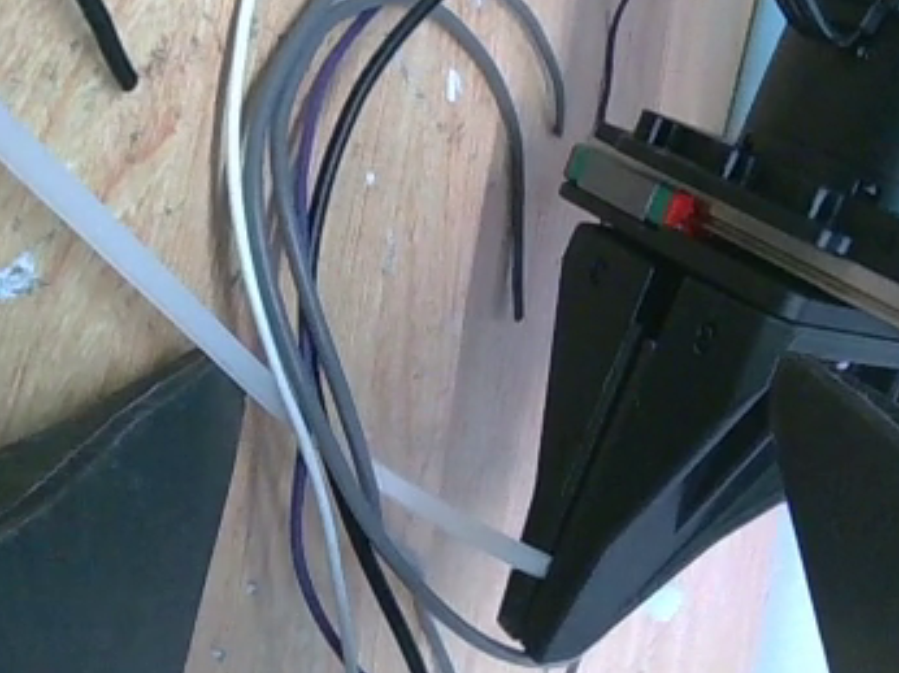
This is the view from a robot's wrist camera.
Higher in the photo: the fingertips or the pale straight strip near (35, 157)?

the pale straight strip near (35, 157)

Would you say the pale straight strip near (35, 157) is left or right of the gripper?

left

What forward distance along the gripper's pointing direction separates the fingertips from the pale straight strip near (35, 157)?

6 mm

